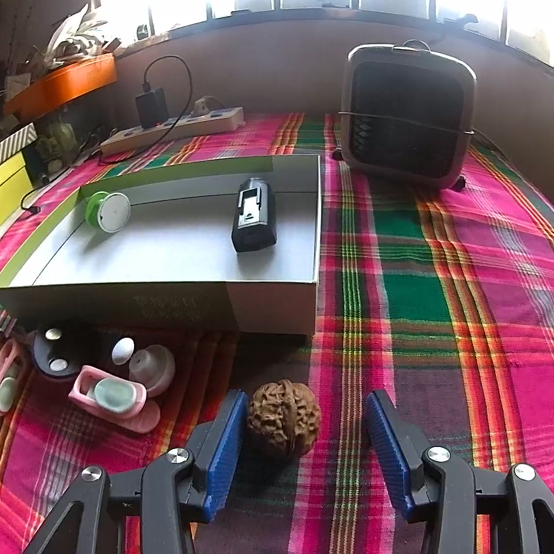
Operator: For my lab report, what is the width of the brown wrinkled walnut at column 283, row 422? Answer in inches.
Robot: About 1.0 inches.
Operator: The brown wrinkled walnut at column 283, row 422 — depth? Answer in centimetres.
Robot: 10.1 centimetres, roughly.
